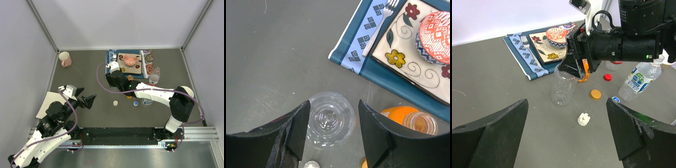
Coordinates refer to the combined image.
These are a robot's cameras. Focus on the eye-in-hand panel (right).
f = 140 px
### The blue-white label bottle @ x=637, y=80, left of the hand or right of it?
Right.

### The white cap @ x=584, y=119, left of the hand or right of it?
Right.

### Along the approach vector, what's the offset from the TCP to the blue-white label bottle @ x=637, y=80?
20.6 centimeters.

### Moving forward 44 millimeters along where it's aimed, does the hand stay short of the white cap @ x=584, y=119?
Yes.

